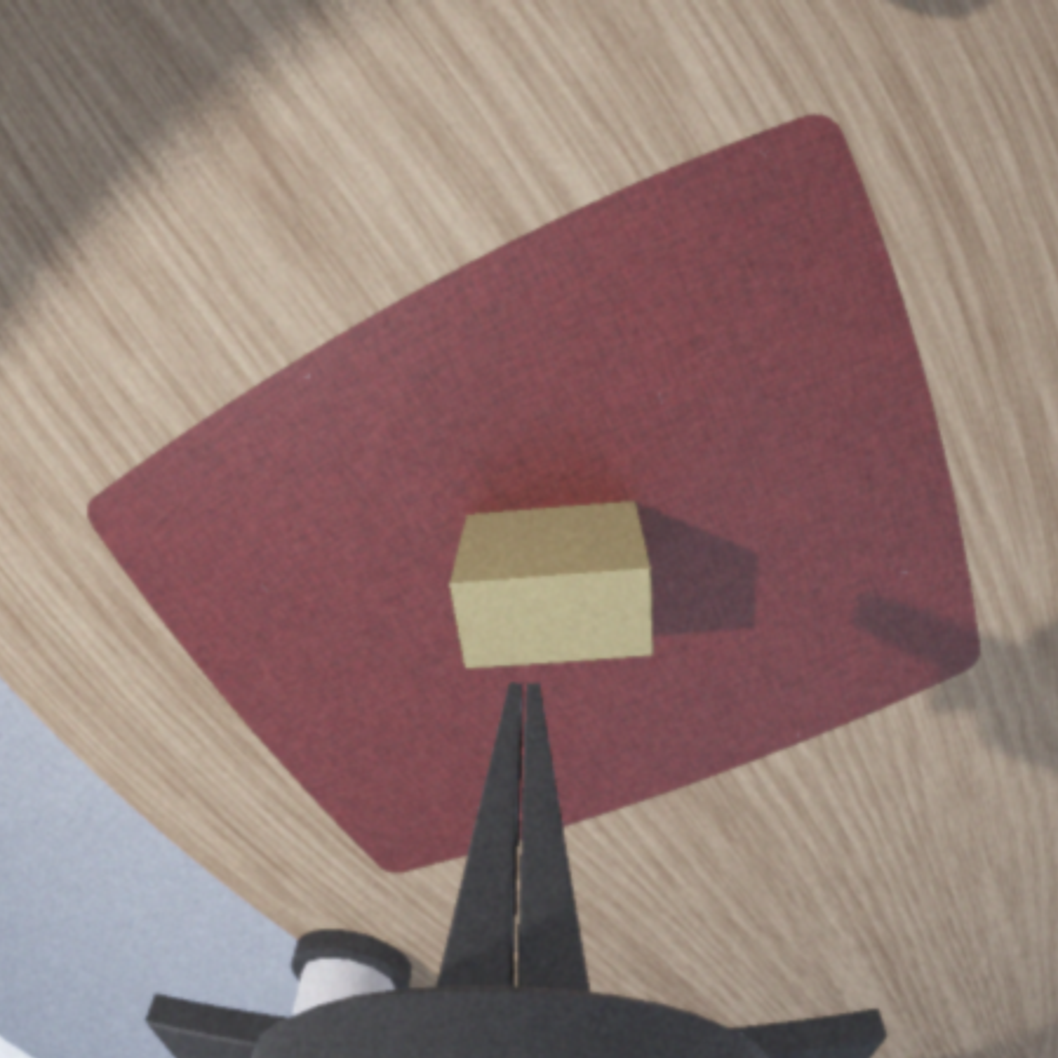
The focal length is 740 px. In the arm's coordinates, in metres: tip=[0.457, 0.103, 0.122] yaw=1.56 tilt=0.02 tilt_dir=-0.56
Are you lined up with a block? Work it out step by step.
Block: at (553, 586)
Going straight down, the gripper lands at: (538, 472)
Error right in the image ≈ 0.007 m
Error up in the image ≈ -0.020 m
Image right, in the arm's axes = (cos(yaw), sin(yaw)) = (cos(1.56), sin(1.56)) = (0.011, 1.000)
Image up, in the arm's axes = (-sin(yaw), cos(yaw)) = (-1.000, 0.011)
Move = error right × image right + error up × image up = 0.007 × (0.011, 1.000) + (-0.020) × (-1.000, 0.011) = (0.020, 0.007) m
Target = tip + move = (0.457, 0.103) + (0.020, 0.007) = (0.477, 0.110) m
Length of the move = √(0.020² + 0.007²) = 0.021 m
Lined up (within 0.02 m)? 0.021 ≥ 0.02, so no
